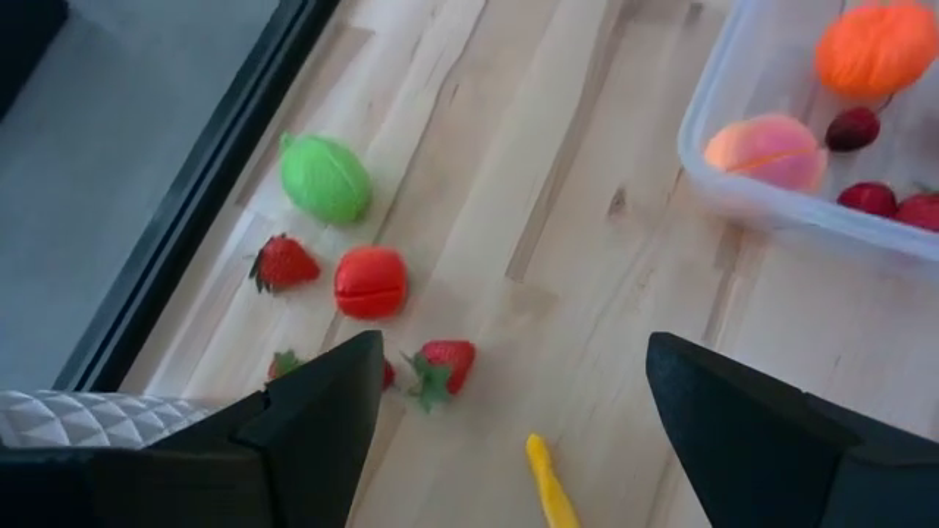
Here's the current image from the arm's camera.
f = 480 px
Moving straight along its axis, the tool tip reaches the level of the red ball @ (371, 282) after 16 cm.
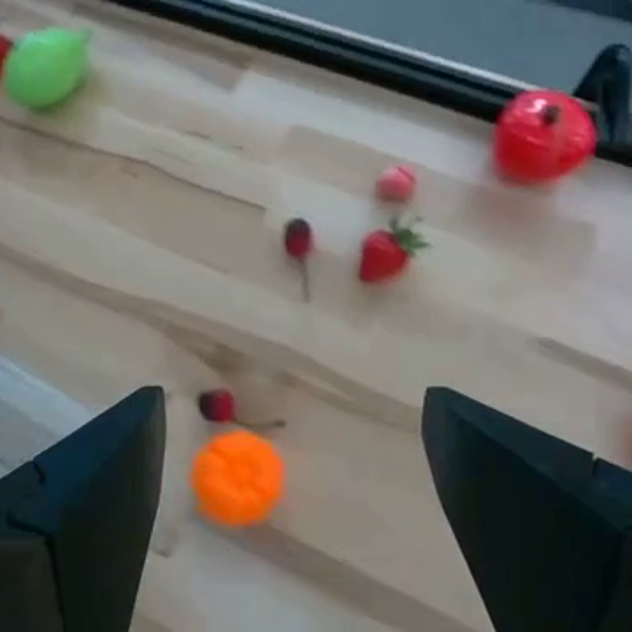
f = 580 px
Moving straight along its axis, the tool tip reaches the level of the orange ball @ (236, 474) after 17 cm.
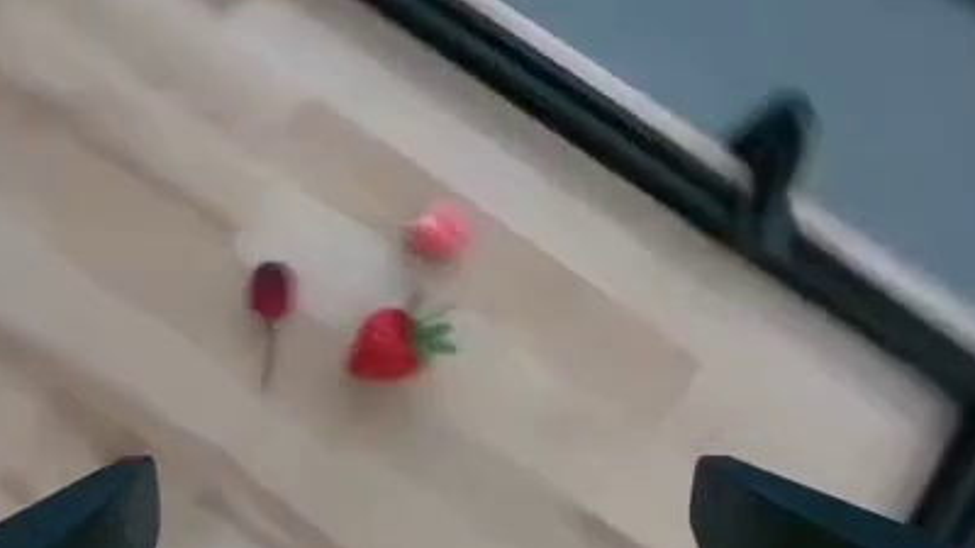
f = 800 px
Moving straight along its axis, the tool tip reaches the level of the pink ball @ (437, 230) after 25 cm.
